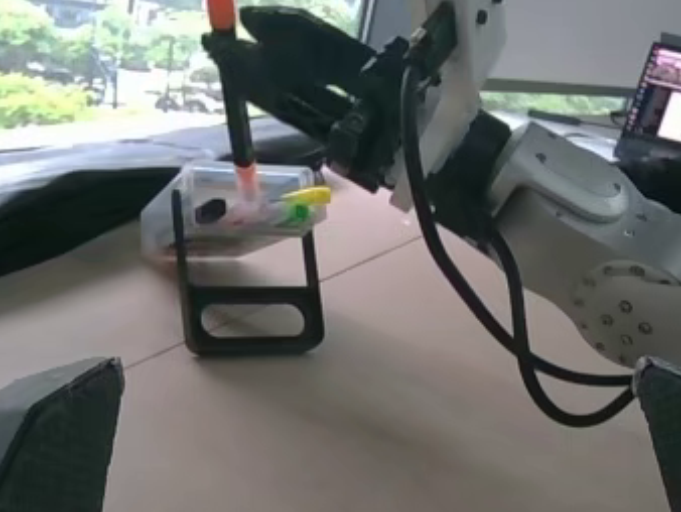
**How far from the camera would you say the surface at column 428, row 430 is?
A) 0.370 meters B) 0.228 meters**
A

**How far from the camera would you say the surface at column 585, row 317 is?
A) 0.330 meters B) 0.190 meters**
A

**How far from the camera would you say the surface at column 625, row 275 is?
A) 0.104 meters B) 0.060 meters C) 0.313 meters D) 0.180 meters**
C

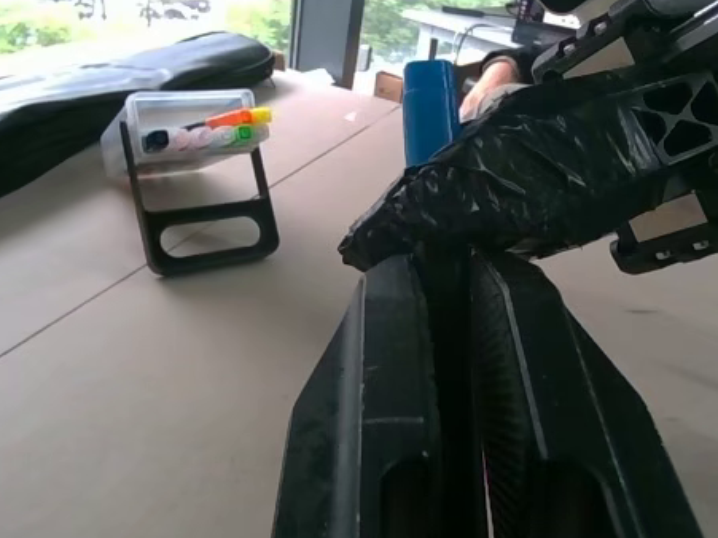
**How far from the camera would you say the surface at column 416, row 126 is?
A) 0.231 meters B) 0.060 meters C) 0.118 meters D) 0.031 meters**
C

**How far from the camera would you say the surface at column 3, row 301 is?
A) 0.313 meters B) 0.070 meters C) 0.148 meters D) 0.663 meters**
A

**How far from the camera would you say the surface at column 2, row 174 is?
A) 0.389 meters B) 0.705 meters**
A

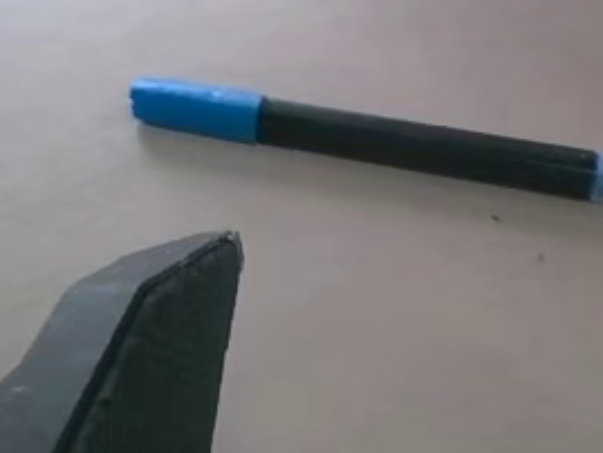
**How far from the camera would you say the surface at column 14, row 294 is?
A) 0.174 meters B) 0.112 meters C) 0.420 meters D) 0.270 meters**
A

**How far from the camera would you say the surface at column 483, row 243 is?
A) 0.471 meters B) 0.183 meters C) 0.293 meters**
B

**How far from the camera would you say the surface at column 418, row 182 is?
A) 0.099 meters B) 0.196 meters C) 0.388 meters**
B

